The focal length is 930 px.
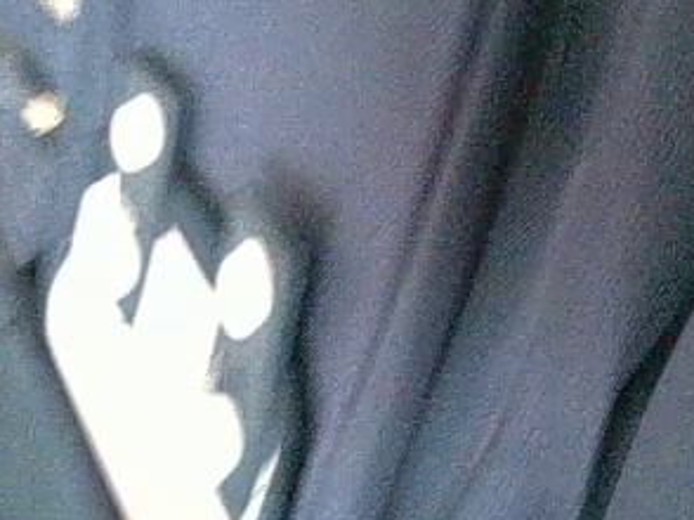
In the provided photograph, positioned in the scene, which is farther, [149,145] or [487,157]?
[149,145]

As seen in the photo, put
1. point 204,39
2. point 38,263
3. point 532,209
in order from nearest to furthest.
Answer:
point 532,209 < point 204,39 < point 38,263

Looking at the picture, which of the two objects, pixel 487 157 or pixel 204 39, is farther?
pixel 204 39

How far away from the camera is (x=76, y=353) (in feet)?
0.763

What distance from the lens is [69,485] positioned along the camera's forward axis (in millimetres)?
227

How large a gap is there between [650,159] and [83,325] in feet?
0.509

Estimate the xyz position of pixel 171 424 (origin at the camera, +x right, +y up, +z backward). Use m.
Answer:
(-0.035, -0.033, -0.194)

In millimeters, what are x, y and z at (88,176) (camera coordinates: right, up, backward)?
(-63, 21, -236)

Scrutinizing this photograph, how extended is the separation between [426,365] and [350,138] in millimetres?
39

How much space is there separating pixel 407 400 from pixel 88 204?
11.6 centimetres

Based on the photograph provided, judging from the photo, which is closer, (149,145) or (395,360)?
(395,360)

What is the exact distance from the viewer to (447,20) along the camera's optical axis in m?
0.134

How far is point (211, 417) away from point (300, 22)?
7.4 cm

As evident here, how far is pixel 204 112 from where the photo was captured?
18.9 cm

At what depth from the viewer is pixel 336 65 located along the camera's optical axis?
6.12 inches

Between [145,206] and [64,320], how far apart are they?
51mm

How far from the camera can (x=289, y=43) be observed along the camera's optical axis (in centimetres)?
16.5

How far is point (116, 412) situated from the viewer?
21.3 cm

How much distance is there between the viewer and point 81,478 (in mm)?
223

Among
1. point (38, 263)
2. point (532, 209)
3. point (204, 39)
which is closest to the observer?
point (532, 209)

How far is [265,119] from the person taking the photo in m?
0.173

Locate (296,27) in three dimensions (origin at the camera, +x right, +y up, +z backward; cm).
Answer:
(-0.9, 4.1, -16.3)

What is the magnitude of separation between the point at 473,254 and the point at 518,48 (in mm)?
31
